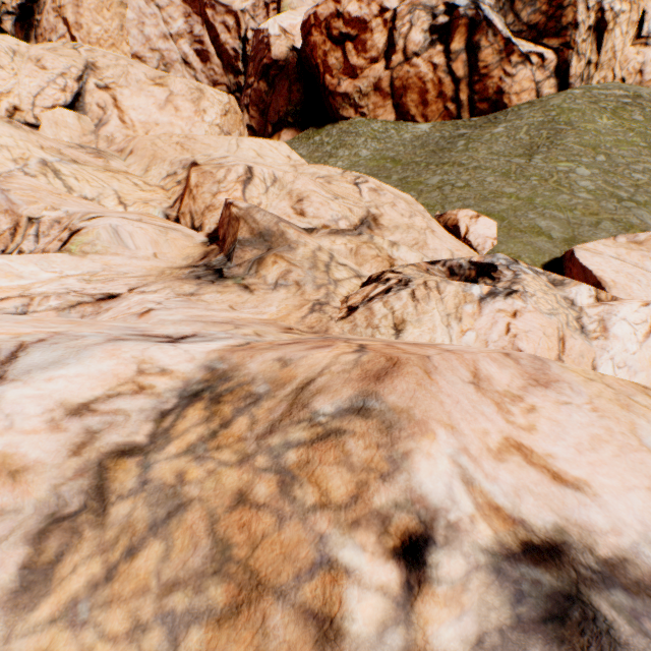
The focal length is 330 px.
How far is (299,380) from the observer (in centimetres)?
305

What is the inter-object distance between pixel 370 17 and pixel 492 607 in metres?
43.8

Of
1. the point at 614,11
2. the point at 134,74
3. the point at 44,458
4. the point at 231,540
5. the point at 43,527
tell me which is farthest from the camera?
the point at 614,11

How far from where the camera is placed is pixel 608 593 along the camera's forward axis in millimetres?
1698

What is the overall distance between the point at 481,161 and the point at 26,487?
2815 cm

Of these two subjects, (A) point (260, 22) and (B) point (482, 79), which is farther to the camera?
(A) point (260, 22)

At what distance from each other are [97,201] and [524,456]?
61.1 ft

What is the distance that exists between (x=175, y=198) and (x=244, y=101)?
35312mm

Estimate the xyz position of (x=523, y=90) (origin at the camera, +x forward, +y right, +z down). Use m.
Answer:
(30.62, 18.61, -22.16)

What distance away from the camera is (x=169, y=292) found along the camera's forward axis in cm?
870

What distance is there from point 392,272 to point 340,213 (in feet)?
22.6

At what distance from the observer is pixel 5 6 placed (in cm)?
5388

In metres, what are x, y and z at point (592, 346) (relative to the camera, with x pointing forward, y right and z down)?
(7.03, 5.76, 0.45)

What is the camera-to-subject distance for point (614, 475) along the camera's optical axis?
2.46 meters

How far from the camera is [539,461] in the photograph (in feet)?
7.96

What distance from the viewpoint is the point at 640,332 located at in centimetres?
724

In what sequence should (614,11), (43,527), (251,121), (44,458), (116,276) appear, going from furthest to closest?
(251,121)
(614,11)
(116,276)
(44,458)
(43,527)

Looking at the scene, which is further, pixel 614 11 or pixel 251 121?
pixel 251 121

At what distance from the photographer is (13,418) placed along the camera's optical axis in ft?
9.31

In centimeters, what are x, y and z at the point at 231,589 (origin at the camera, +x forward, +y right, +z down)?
(185, -54, 150)

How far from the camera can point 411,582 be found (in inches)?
67.2

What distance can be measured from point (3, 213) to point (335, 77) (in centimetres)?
3405

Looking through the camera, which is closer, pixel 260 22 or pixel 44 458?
pixel 44 458
